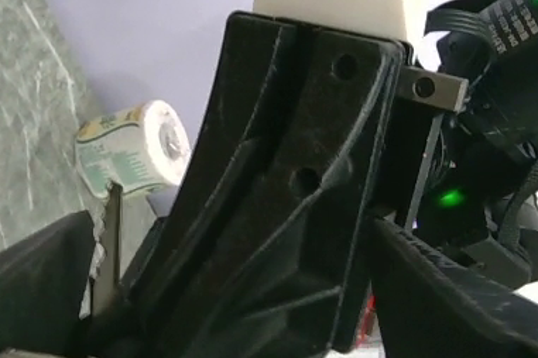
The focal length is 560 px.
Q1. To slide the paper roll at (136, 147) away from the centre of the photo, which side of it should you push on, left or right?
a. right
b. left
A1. a

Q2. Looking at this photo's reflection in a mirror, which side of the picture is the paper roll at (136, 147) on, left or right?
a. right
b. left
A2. a

